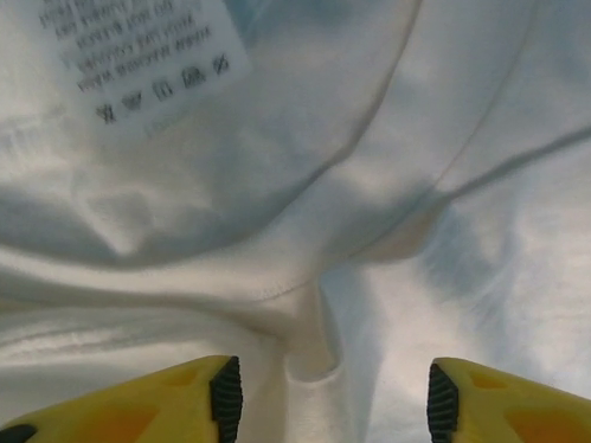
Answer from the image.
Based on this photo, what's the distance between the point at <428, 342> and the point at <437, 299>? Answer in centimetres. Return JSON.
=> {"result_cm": 1.8}
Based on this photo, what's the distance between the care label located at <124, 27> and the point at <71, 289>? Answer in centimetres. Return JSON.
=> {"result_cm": 6.8}
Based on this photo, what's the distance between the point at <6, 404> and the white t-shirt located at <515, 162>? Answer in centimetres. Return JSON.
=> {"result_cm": 15.8}
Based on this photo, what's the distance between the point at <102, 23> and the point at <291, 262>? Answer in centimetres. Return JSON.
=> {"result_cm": 6.8}
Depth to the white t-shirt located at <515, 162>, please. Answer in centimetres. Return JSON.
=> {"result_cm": 10.7}
